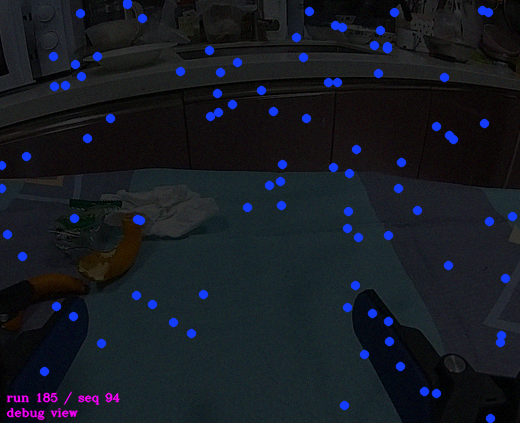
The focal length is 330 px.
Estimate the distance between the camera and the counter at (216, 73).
58.1 centimetres.
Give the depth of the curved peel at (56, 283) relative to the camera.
20.9 centimetres, roughly.
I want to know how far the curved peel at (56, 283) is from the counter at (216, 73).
About 49.6 centimetres, straight-line.
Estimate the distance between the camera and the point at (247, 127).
Estimated at 66.2 centimetres.
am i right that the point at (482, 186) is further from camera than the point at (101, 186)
yes
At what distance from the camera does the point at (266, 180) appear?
It's roughly 34.9 centimetres from the lens.
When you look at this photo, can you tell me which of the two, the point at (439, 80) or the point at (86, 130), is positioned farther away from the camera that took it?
Farther: the point at (439, 80)
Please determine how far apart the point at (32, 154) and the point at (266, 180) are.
Looks like 49.3 centimetres.
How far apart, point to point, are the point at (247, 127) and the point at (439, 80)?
Just about 59.0 centimetres.
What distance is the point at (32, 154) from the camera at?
About 52.5 centimetres from the camera.
